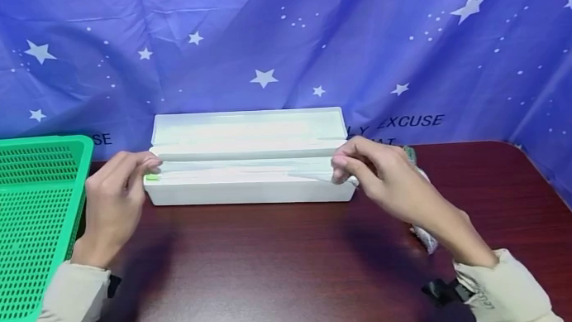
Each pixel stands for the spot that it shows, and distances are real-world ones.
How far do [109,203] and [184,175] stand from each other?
209 millimetres

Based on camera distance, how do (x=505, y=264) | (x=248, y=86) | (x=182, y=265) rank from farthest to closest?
(x=248, y=86), (x=182, y=265), (x=505, y=264)

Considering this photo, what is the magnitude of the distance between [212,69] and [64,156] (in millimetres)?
320

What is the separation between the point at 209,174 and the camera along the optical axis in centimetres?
61.0

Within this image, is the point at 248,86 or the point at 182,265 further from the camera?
the point at 248,86

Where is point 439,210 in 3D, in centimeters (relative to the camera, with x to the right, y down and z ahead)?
(15.1, 5.4, 42.5)

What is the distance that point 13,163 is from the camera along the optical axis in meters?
0.617

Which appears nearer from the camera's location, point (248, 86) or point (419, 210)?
point (419, 210)

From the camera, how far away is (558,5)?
23.18 inches

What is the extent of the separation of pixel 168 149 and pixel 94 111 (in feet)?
0.502

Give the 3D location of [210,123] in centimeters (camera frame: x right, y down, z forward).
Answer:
(-13.8, -7.6, 68.7)

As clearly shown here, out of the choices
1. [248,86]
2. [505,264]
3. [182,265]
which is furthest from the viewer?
[248,86]

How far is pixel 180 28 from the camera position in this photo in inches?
19.96

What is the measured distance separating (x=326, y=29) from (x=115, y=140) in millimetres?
439

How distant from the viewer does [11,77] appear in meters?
0.527

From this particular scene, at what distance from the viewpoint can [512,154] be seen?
2.593 feet

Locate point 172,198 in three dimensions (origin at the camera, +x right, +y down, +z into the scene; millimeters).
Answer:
(-189, 69, 621)

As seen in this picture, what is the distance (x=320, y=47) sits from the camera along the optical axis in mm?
618

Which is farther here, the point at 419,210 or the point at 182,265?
the point at 182,265

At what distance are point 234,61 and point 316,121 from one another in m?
0.187

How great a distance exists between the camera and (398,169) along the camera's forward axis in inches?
17.11

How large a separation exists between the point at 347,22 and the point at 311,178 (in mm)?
269

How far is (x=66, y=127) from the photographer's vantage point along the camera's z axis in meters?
0.631
